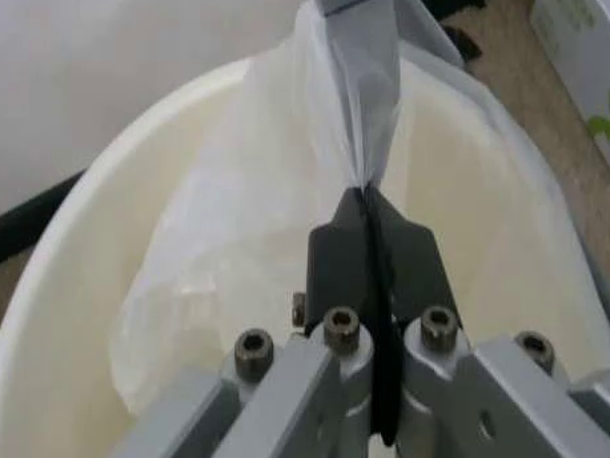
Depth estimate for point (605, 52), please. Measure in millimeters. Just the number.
450
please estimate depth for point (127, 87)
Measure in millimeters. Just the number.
458
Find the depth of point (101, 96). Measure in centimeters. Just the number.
45.1
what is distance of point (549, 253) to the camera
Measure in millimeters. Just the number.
179
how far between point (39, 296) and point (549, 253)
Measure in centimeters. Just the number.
23.0
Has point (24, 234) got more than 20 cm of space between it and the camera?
Yep
